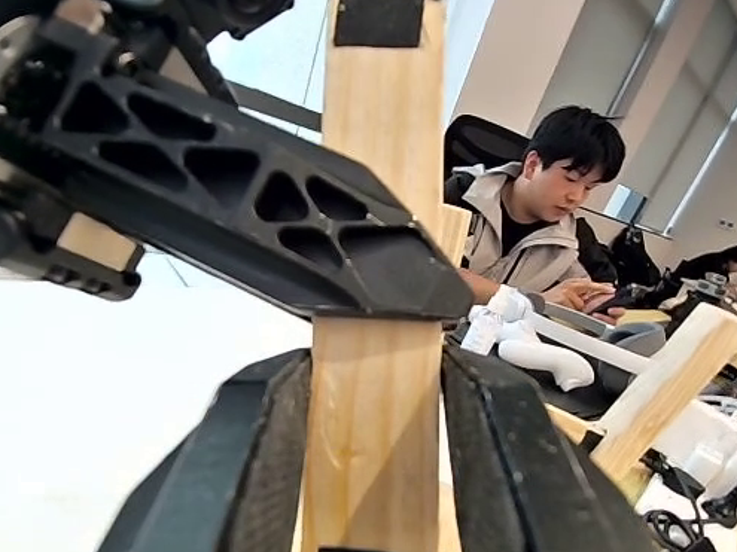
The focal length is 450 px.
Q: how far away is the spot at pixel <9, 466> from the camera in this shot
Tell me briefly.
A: Estimated at 272 mm.
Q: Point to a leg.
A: <378, 378>
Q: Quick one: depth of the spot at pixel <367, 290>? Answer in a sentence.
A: It's 86 mm away.
